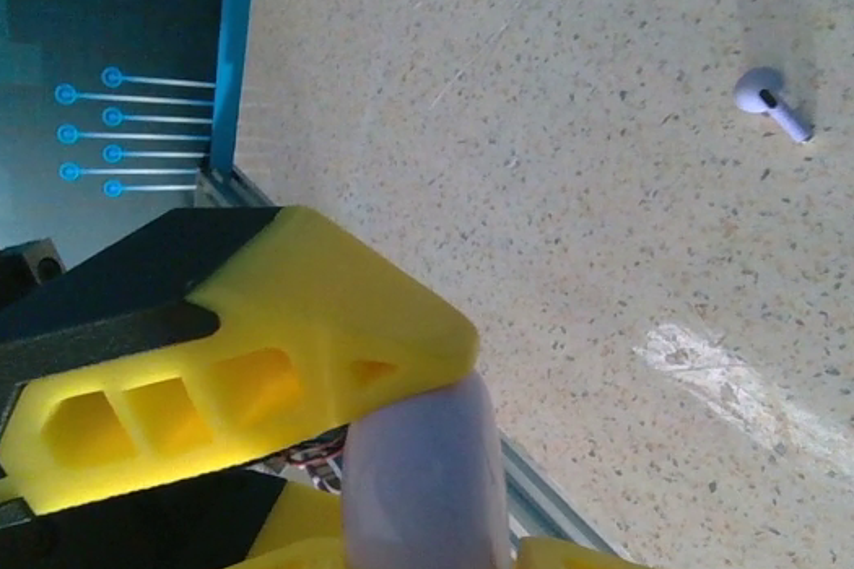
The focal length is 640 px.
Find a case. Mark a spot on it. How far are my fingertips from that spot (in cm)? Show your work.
Where the fingertips would meet: pixel (429, 566), depth: about 9.3 cm
Case: pixel (427, 537), depth: about 7.8 cm
Forward = object depth - fingertip depth = 7.8 - 9.3 = -1.5 cm
Right of the fingertips: about -0.1 cm
Down from the fingertips: about -0.9 cm
Total distance = sqrt(forward^2 + right^2 + down^2) = sqrt((-1.5)^2 + (-0.1)^2 + (-0.9)^2) = 1.8 cm
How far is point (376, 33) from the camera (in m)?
0.408
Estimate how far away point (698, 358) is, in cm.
27.1
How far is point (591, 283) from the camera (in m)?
0.309
